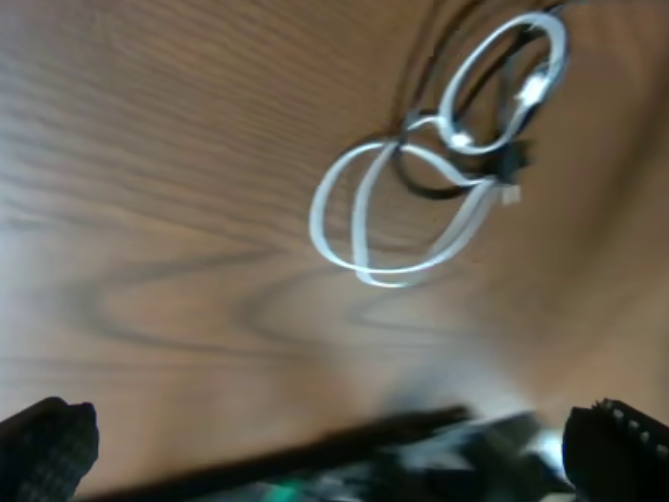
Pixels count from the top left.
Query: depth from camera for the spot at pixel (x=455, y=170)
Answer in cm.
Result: Approx. 32.8 cm
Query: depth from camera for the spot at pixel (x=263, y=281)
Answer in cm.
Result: Approx. 29.2 cm
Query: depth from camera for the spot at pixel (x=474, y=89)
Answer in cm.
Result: Approx. 28.9 cm
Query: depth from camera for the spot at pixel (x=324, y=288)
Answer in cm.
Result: Approx. 33.0 cm
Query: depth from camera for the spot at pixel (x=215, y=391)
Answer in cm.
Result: Approx. 33.5 cm
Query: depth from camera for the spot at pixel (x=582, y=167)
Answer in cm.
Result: Approx. 43.1 cm
